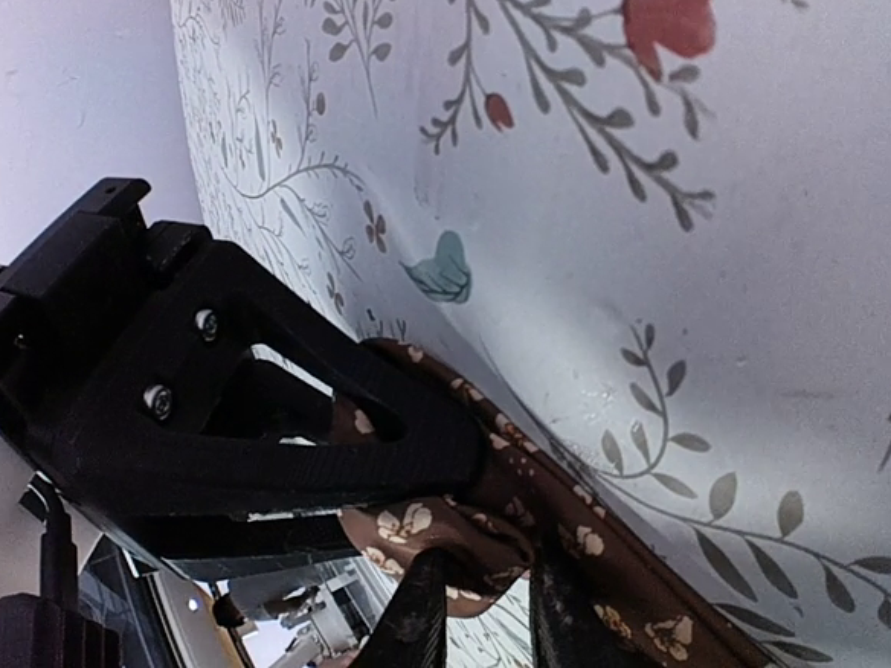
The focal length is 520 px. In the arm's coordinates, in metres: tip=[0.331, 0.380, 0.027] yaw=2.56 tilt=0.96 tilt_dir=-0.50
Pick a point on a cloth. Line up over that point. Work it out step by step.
Cloth: pixel (524, 501)
Going straight down, the gripper lands at: (540, 530)
Offset right in the picture ≈ -0.001 m
Offset up in the picture ≈ 0.012 m
Picture right, in the arm's axes = (cos(yaw), sin(yaw)) = (cos(2.56), sin(2.56)) = (-0.836, 0.549)
Picture up, in the arm's axes = (-sin(yaw), cos(yaw)) = (-0.549, -0.836)
Move = offset right × picture right + offset up × picture up = -0.001 × (-0.836, 0.549) + 0.012 × (-0.549, -0.836) = (-0.006, -0.011) m
Goal = tip + move = (0.331, 0.380) + (-0.006, -0.011) = (0.325, 0.369) m
Distance to move = √((-0.006)² + (-0.011)²) = 0.013 m
Lined up before moving (within 0.02 m)? 0.013 < 0.02, so yes
